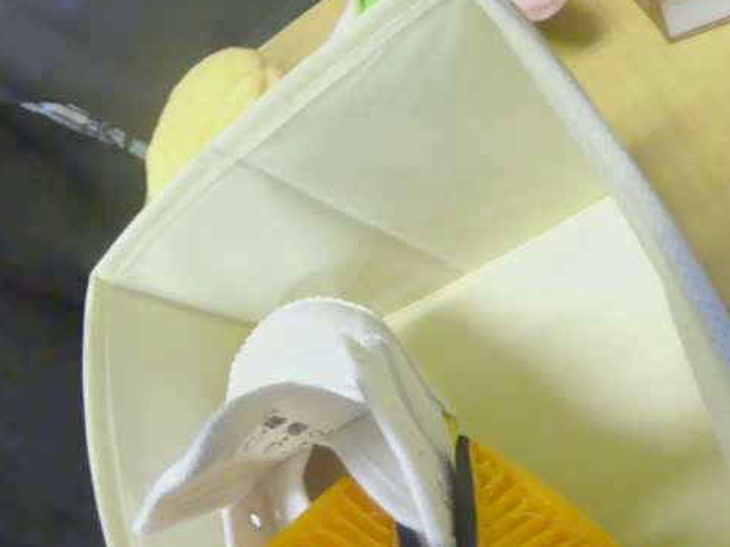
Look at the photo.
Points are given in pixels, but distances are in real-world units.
[INFO] dist pixel (x=724, y=23) to pixel (x=697, y=148): 3.9 in
[INFO] camera-to-pixel (x=258, y=148) distance: 5.8 in
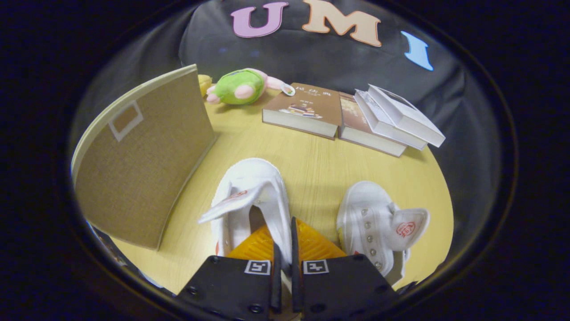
[INFO] dist pixel (x=230, y=145) to pixel (x=275, y=244): 8.5 in
[INFO] camera-to-pixel (x=230, y=145) distance: 9.9 in
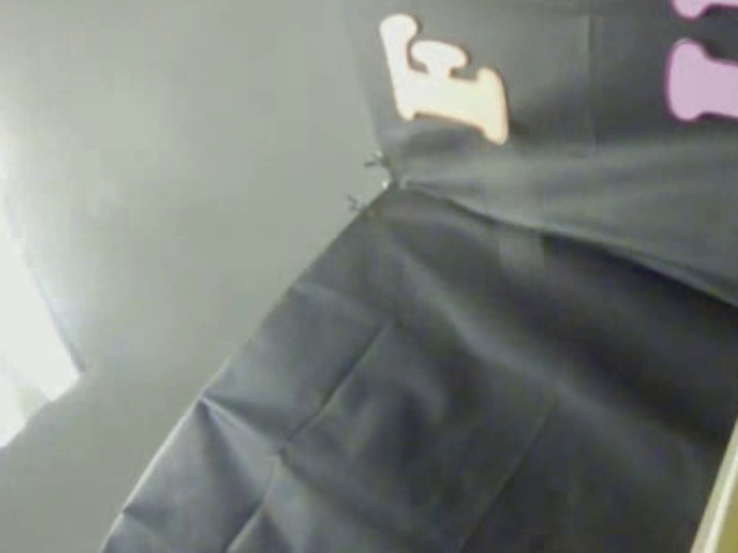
[INFO] dist pixel (x=361, y=110) to pixel (x=648, y=171): 29.5 in
[INFO] camera-to-pixel (x=731, y=185) distance: 31.0 in
